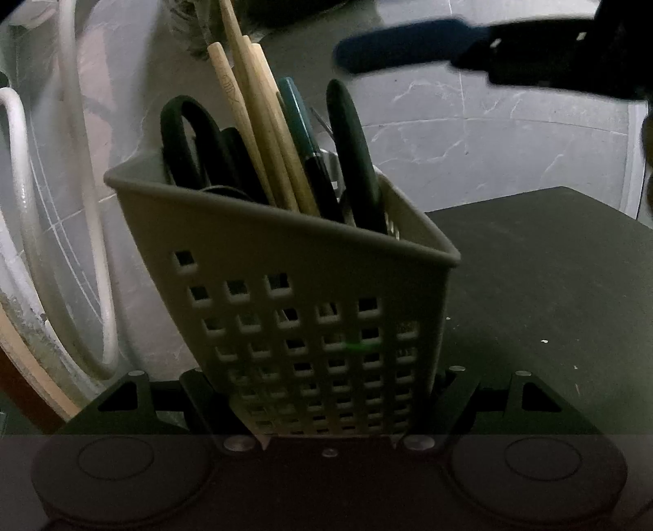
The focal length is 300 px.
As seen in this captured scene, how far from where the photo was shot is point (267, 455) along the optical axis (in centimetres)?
5.3

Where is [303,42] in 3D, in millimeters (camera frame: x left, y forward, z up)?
(30, 283, 281)

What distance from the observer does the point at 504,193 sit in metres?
0.469

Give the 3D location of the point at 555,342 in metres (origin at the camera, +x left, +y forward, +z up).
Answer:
(-0.194, 0.201, -0.056)

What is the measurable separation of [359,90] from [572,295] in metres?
0.349

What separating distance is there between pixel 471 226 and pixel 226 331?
39.5cm

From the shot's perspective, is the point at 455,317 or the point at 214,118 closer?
the point at 455,317

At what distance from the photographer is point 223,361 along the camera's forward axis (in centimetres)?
7.7

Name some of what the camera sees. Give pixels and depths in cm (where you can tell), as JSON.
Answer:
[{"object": "pale perforated utensil basket", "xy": [294, 294], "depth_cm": 6.6}, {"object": "teal-handled utensil", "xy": [298, 119]}, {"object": "dark handle", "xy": [351, 143]}]

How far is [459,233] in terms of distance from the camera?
374 mm

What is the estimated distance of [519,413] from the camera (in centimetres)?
6.1

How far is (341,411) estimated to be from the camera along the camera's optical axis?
87mm

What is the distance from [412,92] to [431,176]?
130 mm

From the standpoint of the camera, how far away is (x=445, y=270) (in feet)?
0.206

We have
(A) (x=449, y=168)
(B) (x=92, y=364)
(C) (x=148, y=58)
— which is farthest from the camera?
(A) (x=449, y=168)

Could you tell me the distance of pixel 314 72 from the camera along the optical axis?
30.7cm

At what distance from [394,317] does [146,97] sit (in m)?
0.377

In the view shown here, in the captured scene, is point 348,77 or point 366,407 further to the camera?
point 348,77
